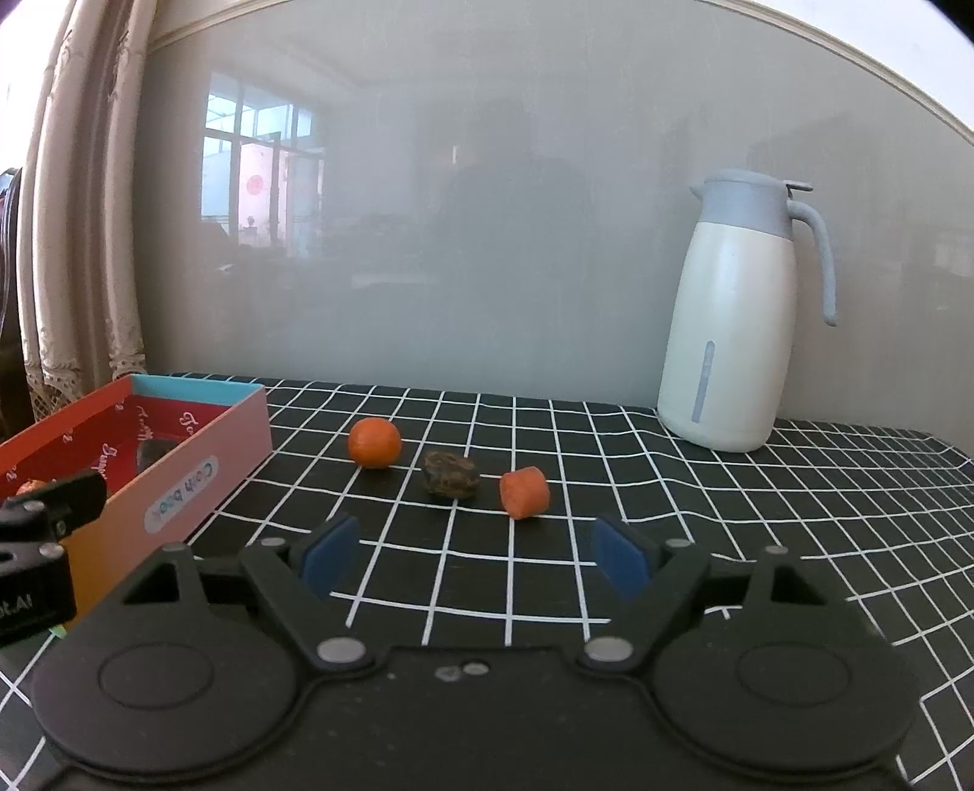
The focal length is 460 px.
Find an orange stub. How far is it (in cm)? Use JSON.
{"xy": [525, 493], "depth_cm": 27.9}
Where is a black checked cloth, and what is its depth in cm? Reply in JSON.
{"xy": [715, 529], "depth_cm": 27.6}
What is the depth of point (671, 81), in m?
0.38
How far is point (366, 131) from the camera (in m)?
0.43
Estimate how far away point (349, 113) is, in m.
0.43
